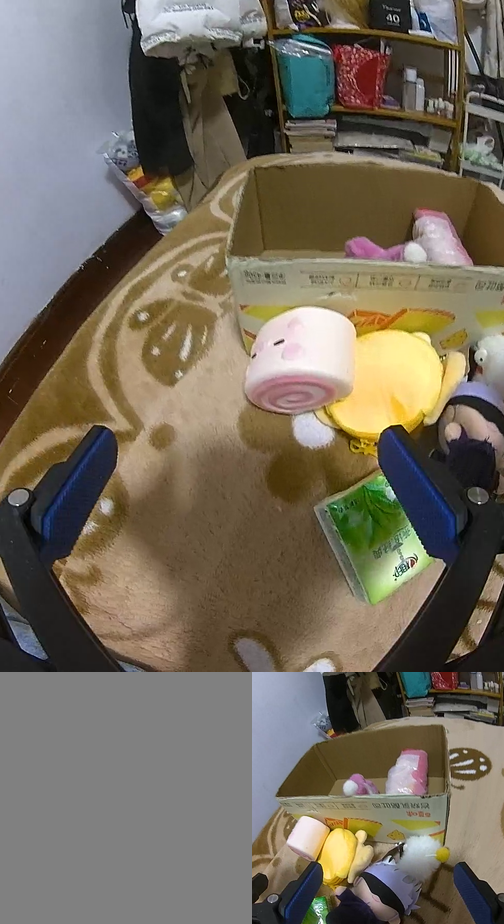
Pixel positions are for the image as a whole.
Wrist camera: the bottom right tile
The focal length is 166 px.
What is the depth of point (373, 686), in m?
0.880
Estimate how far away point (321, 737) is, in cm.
113.3
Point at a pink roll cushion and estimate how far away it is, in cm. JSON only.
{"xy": [307, 836], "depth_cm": 20.4}
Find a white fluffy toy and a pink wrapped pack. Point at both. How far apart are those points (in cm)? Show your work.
White fluffy toy: pixel (420, 855), depth ≈ 17.7 cm
Pink wrapped pack: pixel (409, 771), depth ≈ 22.5 cm
Gap across the image ≈ 10.5 cm
Depth gap = 22.5 - 17.7 = 4.8 cm
Total distance = sqrt(gap across the image^2 + depth gap^2) = sqrt(10.5^2 + 4.8^2) = 11.5 cm
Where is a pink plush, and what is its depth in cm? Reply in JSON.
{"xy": [359, 785], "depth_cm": 20.1}
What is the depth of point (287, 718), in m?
0.838
